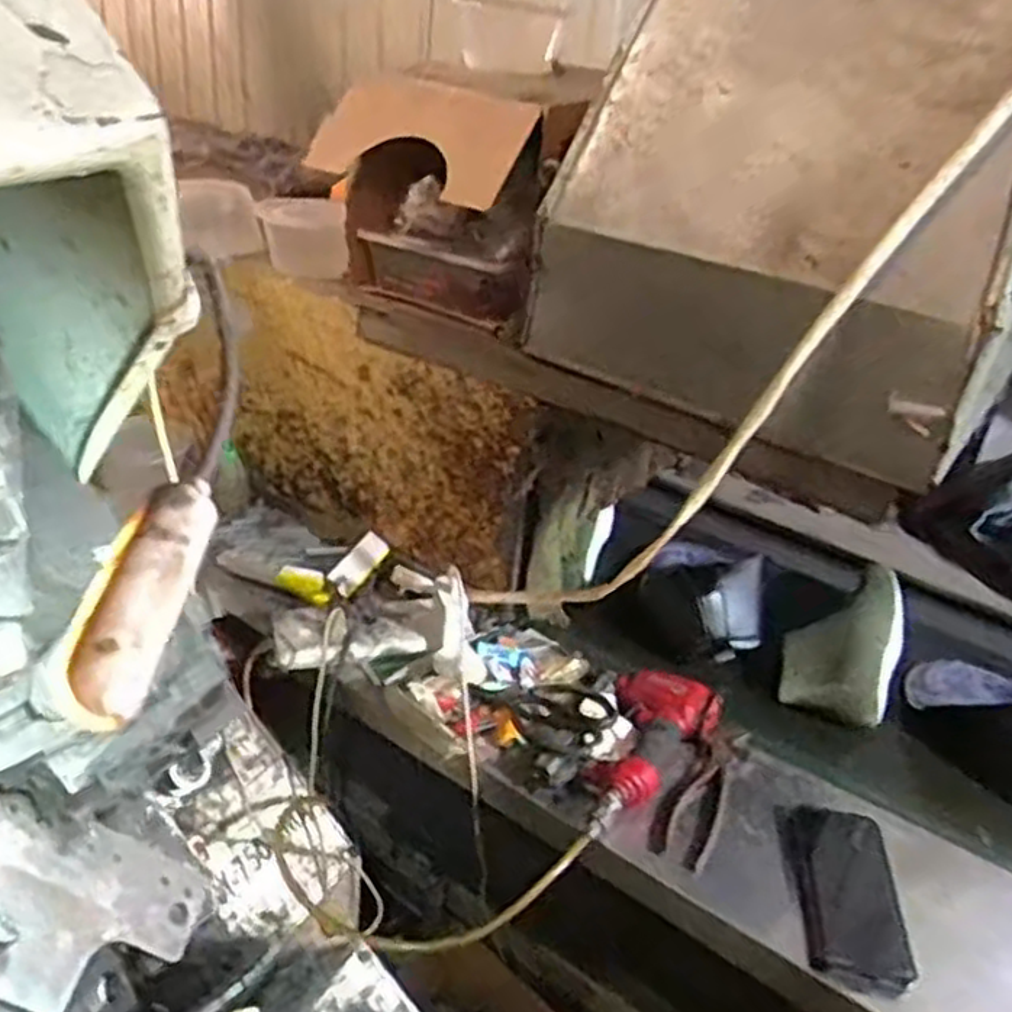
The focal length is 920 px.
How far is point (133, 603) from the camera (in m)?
0.251
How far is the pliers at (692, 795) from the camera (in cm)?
96.4
